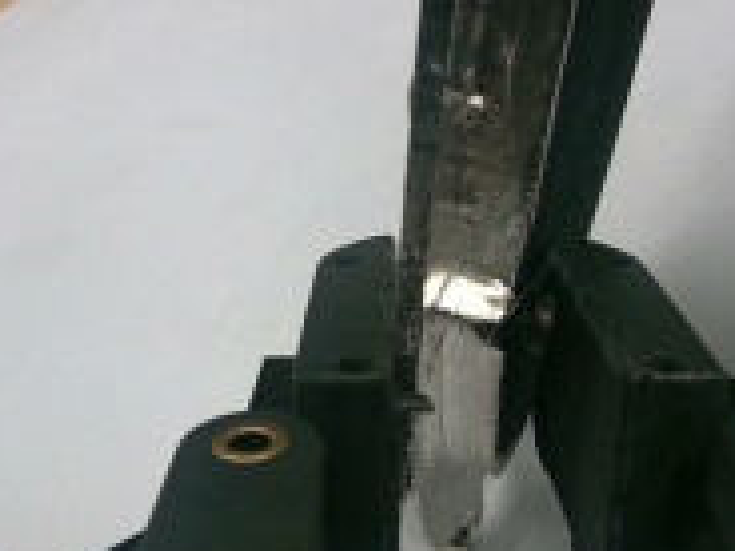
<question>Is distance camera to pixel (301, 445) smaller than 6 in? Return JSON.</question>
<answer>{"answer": true}</answer>
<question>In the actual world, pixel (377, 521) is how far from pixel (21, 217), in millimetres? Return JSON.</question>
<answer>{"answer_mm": 216}</answer>
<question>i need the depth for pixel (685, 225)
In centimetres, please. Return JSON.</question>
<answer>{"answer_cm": 21.6}</answer>
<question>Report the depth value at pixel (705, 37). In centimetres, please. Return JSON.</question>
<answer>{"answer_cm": 27.8}</answer>
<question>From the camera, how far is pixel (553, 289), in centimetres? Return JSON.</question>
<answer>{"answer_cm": 10.1}</answer>
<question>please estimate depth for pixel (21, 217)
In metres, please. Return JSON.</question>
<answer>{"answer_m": 0.269}</answer>
